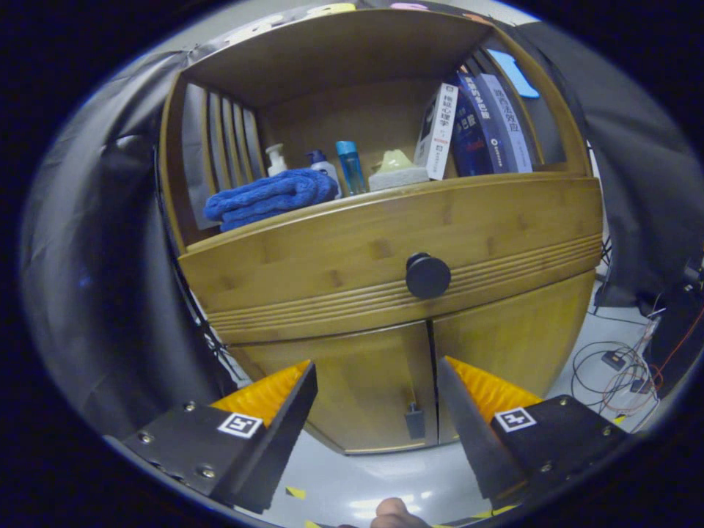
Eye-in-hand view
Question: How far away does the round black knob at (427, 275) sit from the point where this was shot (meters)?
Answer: around 0.201 m

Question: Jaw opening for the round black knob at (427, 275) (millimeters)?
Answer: around 40 mm

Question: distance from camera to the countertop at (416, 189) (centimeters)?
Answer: around 20.7 cm

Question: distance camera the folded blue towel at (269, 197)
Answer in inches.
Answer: around 10.2 in

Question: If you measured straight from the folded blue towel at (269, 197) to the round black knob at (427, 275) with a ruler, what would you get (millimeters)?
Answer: around 213 mm

